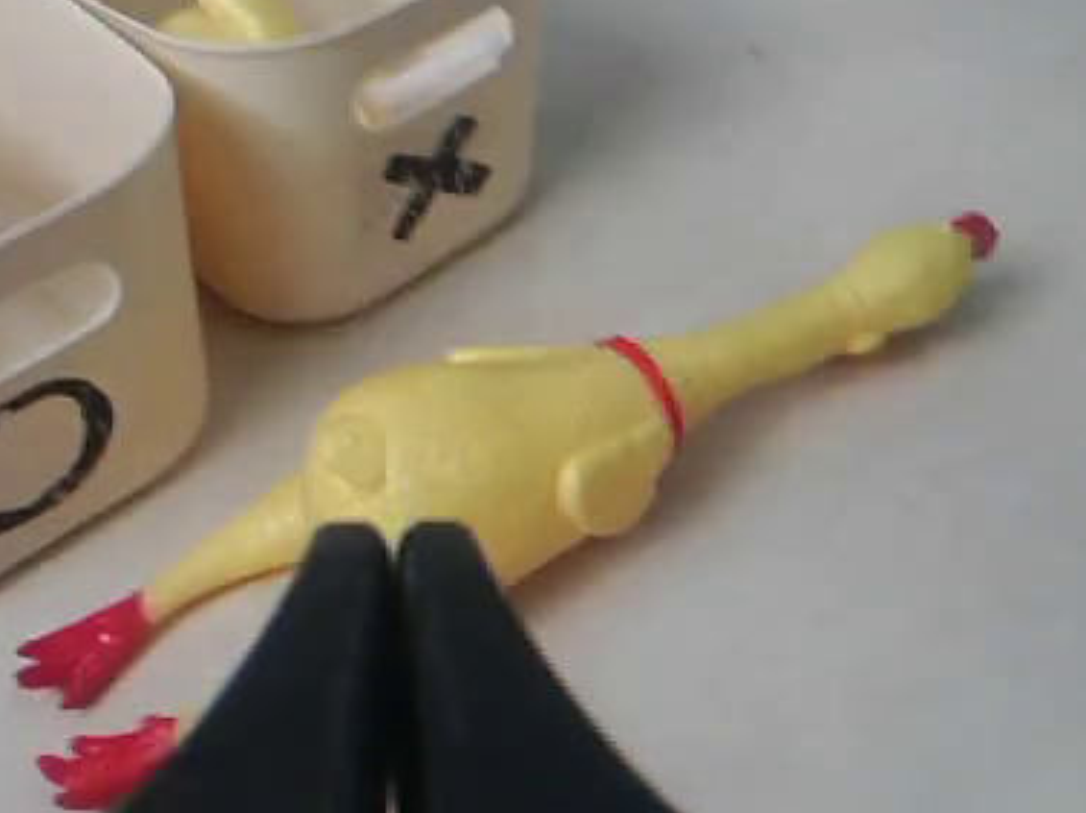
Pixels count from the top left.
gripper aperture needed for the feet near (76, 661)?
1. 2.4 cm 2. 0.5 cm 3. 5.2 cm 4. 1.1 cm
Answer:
1
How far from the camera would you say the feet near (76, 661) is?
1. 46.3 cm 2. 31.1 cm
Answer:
1
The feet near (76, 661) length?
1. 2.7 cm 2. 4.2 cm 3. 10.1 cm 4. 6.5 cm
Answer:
2
